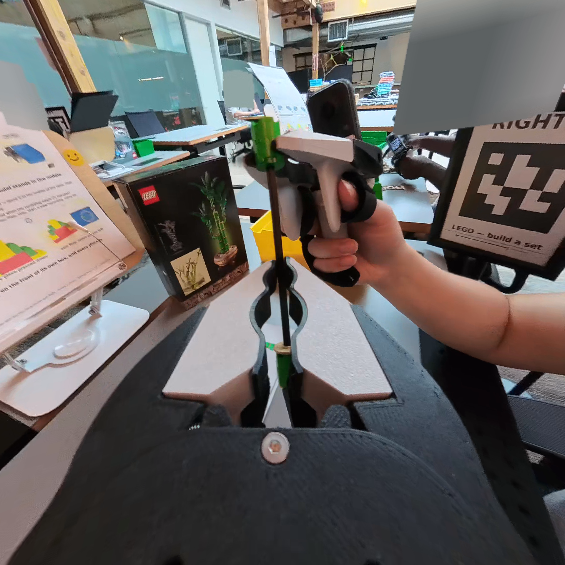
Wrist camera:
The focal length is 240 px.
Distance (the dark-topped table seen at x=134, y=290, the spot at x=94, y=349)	17.2 cm
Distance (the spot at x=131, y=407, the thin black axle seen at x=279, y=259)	9.4 cm
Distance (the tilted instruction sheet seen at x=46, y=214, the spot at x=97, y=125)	172.6 cm
